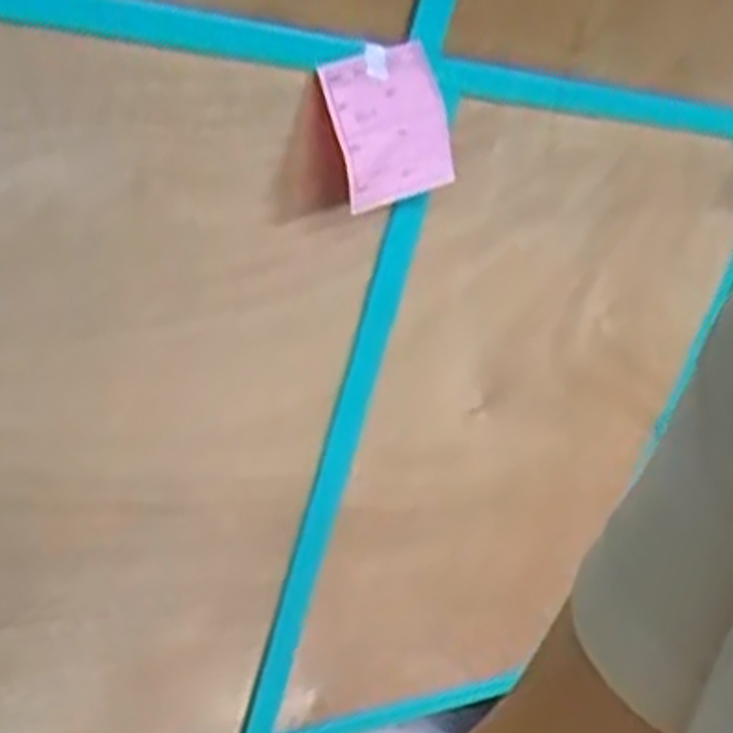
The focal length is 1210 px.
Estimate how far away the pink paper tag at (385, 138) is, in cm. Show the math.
Edges: (367, 44), (406, 200)
Actual size ≈ 9.7 cm
Size in pixels = sqrt((406 - 367)^2 + (200 - 44)^2) = 161 px
Depth = focal length * actual size / size in pixels = 1210 * 9.7 / 161 = 72.9 cm
